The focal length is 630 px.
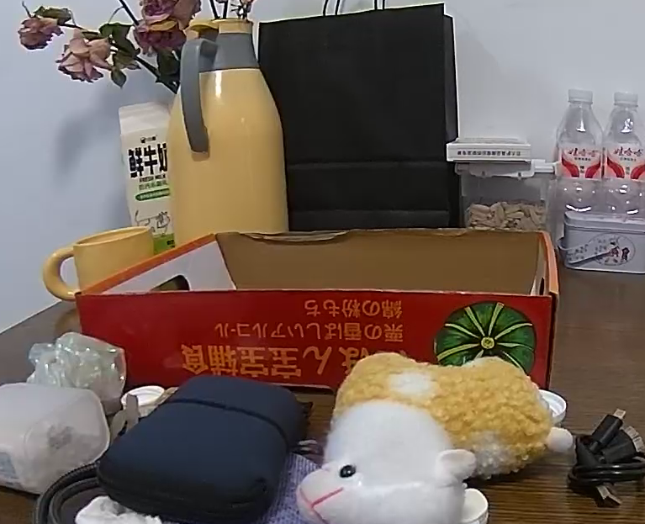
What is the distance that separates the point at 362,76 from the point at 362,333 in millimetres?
493

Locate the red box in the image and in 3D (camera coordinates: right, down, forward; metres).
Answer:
[324, 331], at (0.001, 0.042, 0.377)

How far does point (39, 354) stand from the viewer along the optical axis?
37.9cm

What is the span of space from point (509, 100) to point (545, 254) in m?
0.43

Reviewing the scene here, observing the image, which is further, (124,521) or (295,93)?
(295,93)

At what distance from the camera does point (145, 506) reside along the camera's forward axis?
0.715 feet

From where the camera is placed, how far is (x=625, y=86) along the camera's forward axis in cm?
76.6

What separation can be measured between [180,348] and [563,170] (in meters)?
0.57

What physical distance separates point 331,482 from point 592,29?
2.530 ft

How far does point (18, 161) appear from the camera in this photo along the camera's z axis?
110.5 cm

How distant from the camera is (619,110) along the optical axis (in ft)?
2.48

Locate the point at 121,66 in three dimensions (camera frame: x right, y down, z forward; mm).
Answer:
(-278, -280, 808)

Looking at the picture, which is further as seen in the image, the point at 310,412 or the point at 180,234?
the point at 180,234

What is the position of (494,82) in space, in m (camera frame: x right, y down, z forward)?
(0.225, -0.259, 0.825)

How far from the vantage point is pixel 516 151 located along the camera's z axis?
27.05 inches

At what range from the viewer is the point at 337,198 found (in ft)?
2.65

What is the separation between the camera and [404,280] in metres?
0.59

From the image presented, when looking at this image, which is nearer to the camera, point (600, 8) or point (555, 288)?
point (555, 288)
